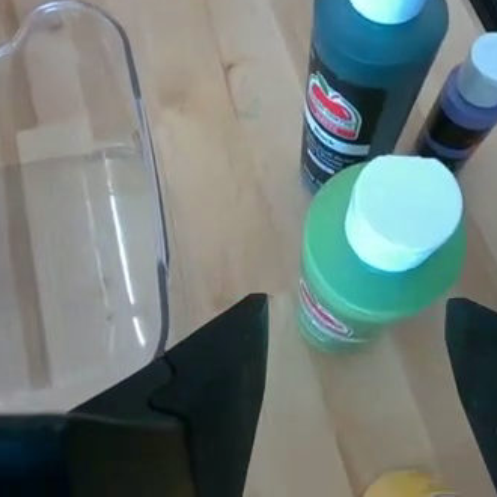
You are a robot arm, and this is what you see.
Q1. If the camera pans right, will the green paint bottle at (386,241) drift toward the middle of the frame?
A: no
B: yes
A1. B

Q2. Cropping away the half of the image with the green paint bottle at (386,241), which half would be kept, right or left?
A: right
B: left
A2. B

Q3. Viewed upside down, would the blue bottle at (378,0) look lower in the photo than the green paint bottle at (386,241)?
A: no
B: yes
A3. B

